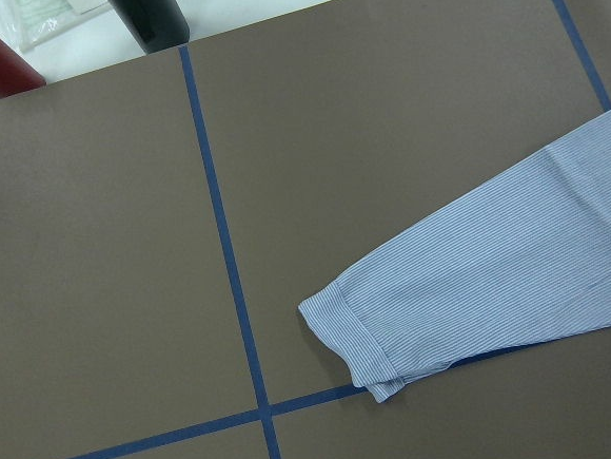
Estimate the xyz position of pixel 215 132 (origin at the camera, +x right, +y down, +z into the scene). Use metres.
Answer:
(-0.096, -0.103, 0.521)

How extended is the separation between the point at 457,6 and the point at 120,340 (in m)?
0.49

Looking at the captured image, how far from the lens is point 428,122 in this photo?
1.648ft

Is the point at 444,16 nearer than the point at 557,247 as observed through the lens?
No

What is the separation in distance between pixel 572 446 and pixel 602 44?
1.290ft

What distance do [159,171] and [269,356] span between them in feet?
0.73

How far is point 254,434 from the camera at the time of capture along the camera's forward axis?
0.44 metres

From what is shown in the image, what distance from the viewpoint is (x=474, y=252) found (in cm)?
46.5

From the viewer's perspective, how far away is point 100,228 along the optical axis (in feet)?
1.66

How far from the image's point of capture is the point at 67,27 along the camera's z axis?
69.3cm

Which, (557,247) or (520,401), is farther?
(557,247)

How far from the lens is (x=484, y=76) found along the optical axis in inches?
20.03

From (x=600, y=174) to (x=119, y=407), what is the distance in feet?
1.67

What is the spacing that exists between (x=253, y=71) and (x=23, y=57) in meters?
0.38

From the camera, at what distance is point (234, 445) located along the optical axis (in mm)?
443

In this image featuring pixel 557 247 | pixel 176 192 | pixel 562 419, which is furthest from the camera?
pixel 176 192

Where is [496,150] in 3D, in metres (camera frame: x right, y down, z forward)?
(0.190, -0.078, 0.489)

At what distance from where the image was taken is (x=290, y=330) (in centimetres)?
46.4

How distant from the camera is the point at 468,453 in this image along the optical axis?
1.395 ft

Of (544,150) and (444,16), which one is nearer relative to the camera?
(544,150)

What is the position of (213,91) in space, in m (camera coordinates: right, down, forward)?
(-0.100, -0.150, 0.533)

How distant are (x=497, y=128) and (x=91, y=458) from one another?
1.658 ft

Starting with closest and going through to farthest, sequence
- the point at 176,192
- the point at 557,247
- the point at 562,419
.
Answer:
1. the point at 562,419
2. the point at 557,247
3. the point at 176,192
